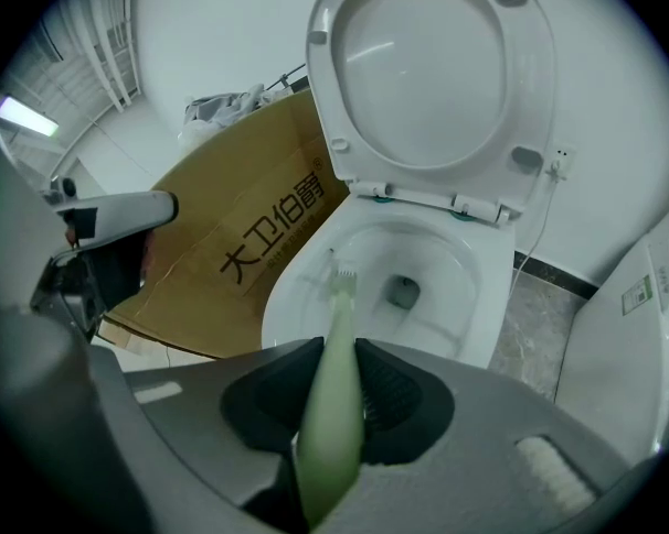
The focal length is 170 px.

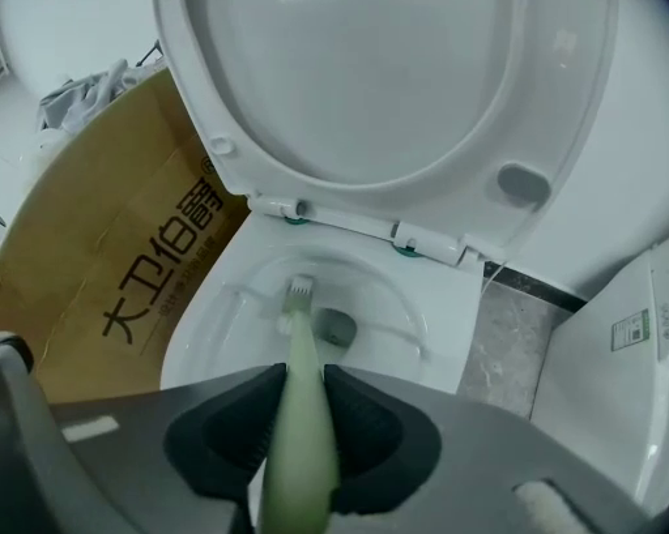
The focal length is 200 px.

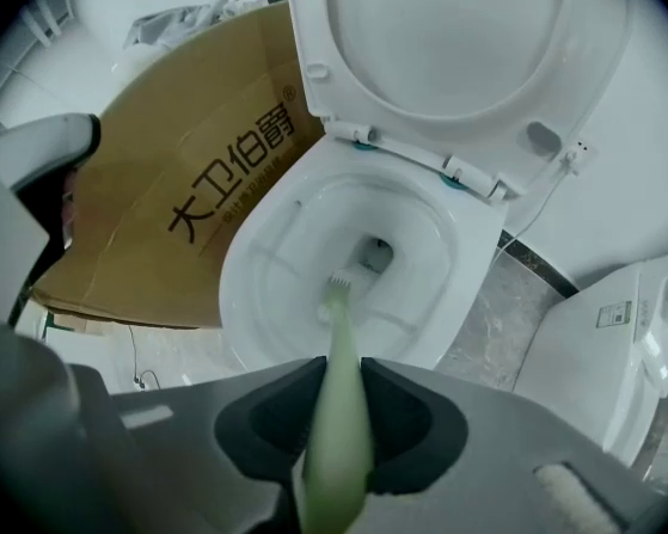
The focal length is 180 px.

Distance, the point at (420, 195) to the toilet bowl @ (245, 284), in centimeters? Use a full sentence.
The real-world distance between the point at (420, 195) and the toilet bowl @ (245, 284) is approximately 31.3 centimetres.
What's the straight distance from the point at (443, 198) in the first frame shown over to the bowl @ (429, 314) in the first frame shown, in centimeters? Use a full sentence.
The point at (443, 198) in the first frame shown and the bowl @ (429, 314) in the first frame shown sit about 23.4 centimetres from each other.
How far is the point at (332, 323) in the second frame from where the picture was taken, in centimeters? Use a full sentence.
The distance from the camera to the point at (332, 323) in the second frame is 47.7 centimetres.
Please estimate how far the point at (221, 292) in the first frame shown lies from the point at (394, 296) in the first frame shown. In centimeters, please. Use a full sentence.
The real-world distance between the point at (221, 292) in the first frame shown and the point at (394, 296) in the first frame shown is approximately 46.5 centimetres.
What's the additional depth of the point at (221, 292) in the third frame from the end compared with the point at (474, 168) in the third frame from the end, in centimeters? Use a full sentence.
Taking the point at (474, 168) in the third frame from the end as the reference, the point at (221, 292) in the third frame from the end is farther away by 17.6 centimetres.
